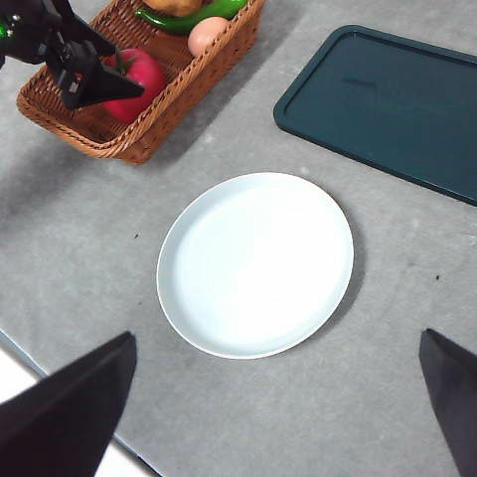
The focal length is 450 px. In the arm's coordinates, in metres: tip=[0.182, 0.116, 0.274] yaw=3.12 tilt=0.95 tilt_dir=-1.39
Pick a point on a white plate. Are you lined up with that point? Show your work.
White plate: pixel (255, 262)
Where the gripper would land, going straight down: (366, 453)
Error right in the picture ≈ -0.085 m
Error up in the picture ≈ 0.160 m
Picture right, in the arm's axes = (cos(yaw), sin(yaw)) = (cos(3.12), sin(3.12)) = (-1.000, 0.022)
Picture up, in the arm's axes = (-sin(yaw), cos(yaw)) = (-0.022, -1.000)
Move = error right × picture right + error up × picture up = -0.085 × (-1.000, 0.022) + 0.160 × (-0.022, -1.000) = (0.081, -0.162) m
Goal = tip + move = (0.182, 0.116) + (0.081, -0.162) = (0.263, -0.046) m
Distance to move = √(0.081² + (-0.162)²) = 0.181 m
Lined up (within 0.02 m)? 0.181 ≥ 0.02, so no
